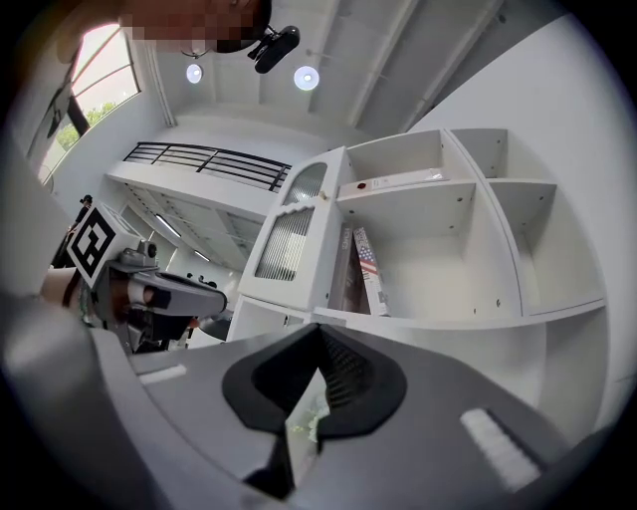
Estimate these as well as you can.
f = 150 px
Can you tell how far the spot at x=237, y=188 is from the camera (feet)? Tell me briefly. The spot at x=237, y=188 is at a depth of 6.7 feet.
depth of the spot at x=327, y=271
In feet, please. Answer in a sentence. The camera sees the spot at x=327, y=271 at a depth of 1.3 feet.
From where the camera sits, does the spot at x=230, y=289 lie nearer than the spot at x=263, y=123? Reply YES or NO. NO.
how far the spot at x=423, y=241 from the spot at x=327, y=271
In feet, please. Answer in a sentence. The direct distance between the spot at x=423, y=241 and the spot at x=327, y=271 works out to 1.2 feet.
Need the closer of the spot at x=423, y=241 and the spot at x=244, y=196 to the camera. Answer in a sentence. Depth-wise, of the spot at x=423, y=241 and the spot at x=244, y=196, the nearer is the spot at x=423, y=241.
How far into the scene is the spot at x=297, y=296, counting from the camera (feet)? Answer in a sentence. The z-distance from the camera to the spot at x=297, y=296 is 1.1 feet.
